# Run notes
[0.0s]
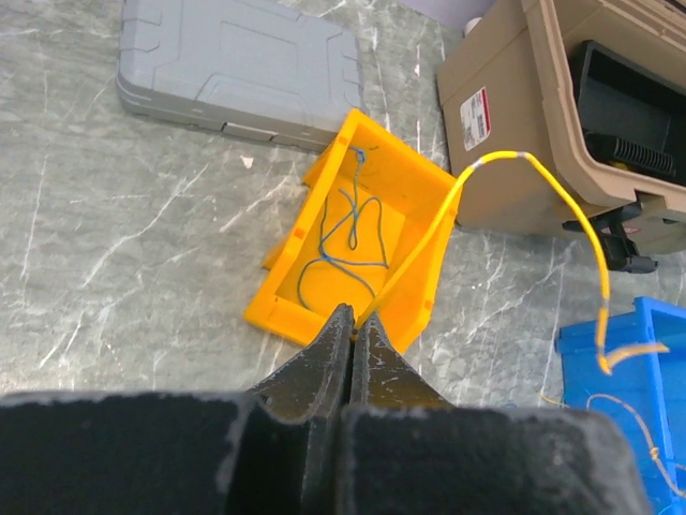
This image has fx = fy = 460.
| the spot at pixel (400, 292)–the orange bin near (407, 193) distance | 4 in |
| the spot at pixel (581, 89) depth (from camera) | 19 in |
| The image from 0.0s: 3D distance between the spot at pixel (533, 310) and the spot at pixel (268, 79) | 15 in |
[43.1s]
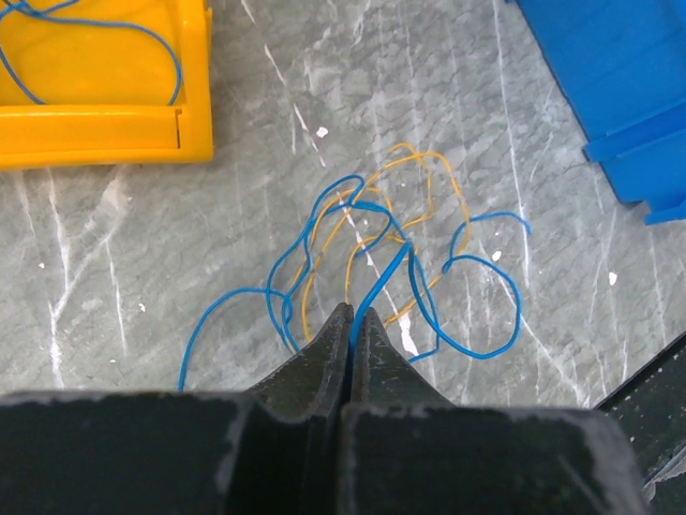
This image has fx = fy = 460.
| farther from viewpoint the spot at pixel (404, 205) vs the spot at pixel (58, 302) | the spot at pixel (404, 205) |
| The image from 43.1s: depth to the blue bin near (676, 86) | 10 in |
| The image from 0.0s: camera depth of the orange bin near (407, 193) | 17 in |
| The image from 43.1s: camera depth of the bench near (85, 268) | 10 in |
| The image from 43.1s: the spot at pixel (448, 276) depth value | 12 in |
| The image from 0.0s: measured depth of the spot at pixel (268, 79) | 15 in |
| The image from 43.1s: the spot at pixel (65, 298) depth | 9 in |
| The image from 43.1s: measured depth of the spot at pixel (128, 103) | 10 in |
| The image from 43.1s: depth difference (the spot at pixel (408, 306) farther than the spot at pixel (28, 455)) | 10 in |
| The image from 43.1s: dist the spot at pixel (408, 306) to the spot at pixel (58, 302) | 7 in |
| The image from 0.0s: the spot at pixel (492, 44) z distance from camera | 17 in |
